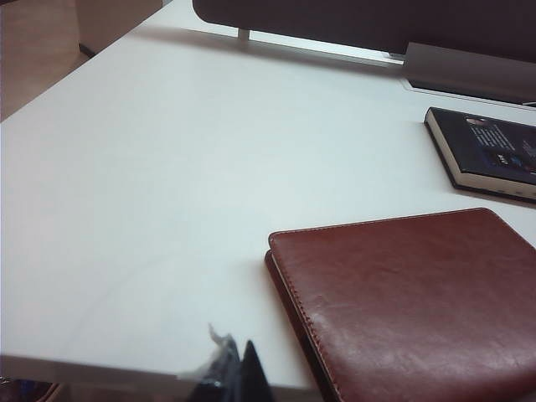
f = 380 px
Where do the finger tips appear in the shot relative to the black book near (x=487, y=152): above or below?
below
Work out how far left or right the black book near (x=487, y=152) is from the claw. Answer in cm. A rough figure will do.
right: 25
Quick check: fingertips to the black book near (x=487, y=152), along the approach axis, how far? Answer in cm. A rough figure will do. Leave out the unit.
35
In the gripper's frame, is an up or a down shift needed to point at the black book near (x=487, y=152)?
down
